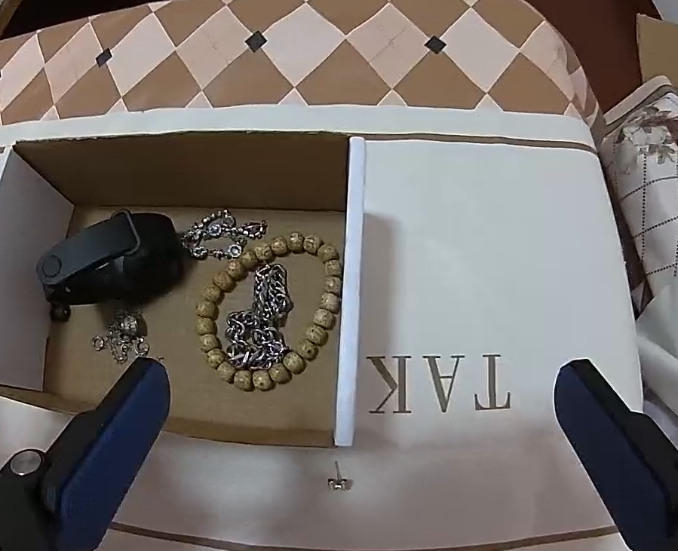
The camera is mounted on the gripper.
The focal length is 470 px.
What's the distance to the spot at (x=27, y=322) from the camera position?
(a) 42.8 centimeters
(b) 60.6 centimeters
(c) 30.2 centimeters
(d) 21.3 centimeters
(d)
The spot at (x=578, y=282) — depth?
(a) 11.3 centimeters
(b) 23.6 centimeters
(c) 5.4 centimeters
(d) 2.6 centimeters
(b)
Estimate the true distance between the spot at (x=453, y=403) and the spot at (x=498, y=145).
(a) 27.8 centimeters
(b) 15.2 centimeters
(b)
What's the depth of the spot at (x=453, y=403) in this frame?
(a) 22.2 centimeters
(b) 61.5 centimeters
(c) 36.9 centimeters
(a)
